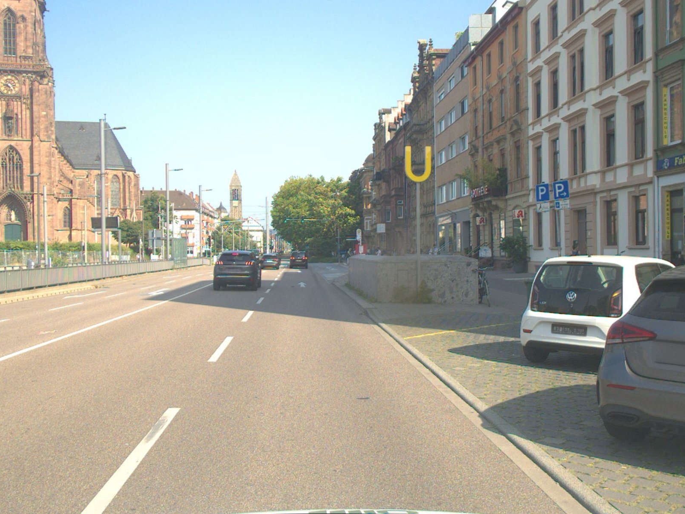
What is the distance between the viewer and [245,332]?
43.9 feet

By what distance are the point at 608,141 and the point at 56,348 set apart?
87.3 ft

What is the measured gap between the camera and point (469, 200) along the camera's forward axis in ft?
174

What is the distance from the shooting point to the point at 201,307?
63.9 ft

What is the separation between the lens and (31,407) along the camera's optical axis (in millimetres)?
6680

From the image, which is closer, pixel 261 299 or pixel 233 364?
pixel 233 364

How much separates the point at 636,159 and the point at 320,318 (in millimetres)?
17277

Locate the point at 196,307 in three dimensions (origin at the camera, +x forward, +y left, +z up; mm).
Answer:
(19415, 4130, -1367)

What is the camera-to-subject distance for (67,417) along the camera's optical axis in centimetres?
634

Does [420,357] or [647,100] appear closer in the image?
[420,357]

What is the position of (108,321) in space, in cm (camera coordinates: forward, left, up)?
(1519, 517, -136)

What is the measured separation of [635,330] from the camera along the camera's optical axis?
203 inches

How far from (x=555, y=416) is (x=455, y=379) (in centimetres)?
202

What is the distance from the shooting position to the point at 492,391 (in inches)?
301

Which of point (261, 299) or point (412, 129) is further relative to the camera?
point (412, 129)

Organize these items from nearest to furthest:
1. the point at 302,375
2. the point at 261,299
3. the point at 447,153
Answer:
the point at 302,375 → the point at 261,299 → the point at 447,153

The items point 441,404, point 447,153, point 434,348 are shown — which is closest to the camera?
point 441,404

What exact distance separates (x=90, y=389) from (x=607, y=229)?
91.0ft

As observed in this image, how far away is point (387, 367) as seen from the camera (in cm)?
931

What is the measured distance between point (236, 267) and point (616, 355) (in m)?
23.4

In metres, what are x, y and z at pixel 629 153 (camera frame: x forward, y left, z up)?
(28.43, -11.72, 4.00)

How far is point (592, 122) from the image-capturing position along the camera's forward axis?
3151 cm

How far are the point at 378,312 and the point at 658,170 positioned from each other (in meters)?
14.6
